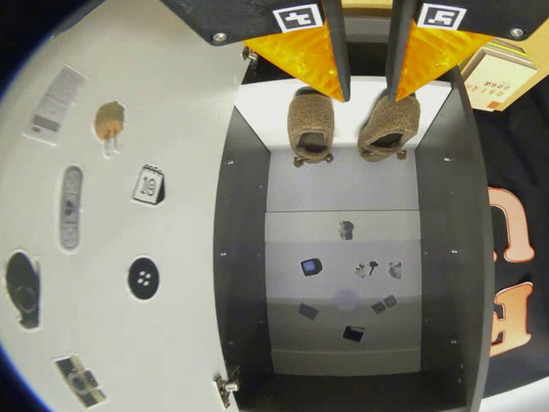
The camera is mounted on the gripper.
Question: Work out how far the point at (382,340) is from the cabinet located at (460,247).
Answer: 343 mm

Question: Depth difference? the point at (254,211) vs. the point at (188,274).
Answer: 251 mm

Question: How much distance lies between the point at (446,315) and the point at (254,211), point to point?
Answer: 406 mm

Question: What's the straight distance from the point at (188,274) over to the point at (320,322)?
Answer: 382 mm

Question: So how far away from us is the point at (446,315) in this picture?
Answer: 338 mm

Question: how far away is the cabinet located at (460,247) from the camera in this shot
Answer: 303 mm

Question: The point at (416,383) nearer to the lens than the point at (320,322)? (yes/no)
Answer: yes

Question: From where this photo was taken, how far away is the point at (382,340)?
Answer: 502 mm

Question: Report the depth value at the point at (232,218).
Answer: 435 mm

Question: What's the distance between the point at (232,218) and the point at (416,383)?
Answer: 495 mm

